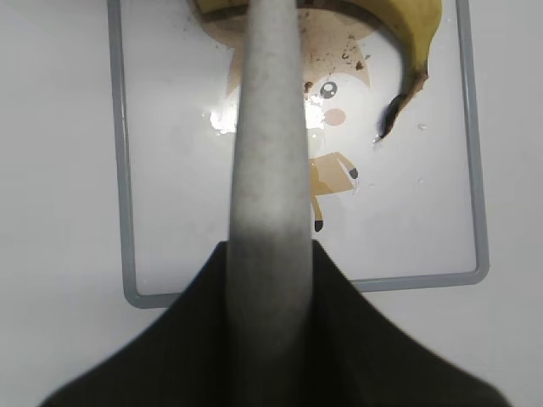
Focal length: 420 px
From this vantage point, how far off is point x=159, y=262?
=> Around 25.5 centimetres.
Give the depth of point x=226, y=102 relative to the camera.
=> Around 25.7 centimetres.
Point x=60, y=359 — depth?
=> Around 25.9 centimetres.
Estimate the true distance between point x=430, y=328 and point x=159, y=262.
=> Around 17.2 centimetres.
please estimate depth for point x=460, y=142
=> Around 25.6 centimetres.
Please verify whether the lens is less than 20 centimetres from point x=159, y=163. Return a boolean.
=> False
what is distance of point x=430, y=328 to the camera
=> Around 26.1 centimetres.
